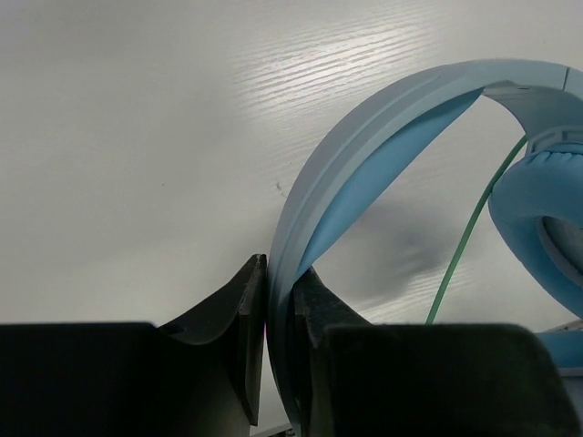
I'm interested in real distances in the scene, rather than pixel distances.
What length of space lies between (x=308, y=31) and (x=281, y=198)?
5.09 inches

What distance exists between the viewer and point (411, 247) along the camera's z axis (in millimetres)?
293

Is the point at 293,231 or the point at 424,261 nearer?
the point at 293,231

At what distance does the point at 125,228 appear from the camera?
26.7cm

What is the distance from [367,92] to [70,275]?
0.876ft

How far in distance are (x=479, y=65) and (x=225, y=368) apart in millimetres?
116

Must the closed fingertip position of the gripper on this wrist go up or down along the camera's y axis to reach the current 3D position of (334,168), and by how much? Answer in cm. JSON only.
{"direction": "up", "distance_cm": 3.3}

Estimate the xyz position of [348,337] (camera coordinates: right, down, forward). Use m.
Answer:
(0.005, 0.011, 0.033)

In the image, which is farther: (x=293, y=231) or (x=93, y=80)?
(x=93, y=80)

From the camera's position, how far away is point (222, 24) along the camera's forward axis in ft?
0.864

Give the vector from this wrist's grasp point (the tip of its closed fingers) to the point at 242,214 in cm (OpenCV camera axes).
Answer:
(-3.4, -2.3, 12.6)

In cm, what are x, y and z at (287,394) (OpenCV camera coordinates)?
(-0.2, 5.7, 11.8)

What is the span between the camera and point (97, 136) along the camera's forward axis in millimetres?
260

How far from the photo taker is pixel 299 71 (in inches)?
10.70

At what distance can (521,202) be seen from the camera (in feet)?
0.528

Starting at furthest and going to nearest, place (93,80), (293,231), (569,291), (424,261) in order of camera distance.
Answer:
(424,261)
(93,80)
(569,291)
(293,231)

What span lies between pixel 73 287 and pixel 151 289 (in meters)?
0.058

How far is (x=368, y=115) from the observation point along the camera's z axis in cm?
11.7

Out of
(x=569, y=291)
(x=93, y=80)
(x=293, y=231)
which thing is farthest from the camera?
(x=93, y=80)

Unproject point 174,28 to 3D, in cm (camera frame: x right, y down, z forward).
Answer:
(-8.8, -14.4, 26.0)

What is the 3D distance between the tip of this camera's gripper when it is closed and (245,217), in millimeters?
132

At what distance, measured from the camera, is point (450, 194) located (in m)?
0.293

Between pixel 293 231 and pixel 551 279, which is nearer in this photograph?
pixel 293 231

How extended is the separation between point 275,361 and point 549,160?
0.448 ft

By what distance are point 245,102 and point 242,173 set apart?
0.176 feet

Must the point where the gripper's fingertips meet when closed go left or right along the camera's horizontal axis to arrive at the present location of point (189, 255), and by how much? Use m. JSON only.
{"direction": "left", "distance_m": 0.075}

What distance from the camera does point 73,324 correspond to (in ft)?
0.113
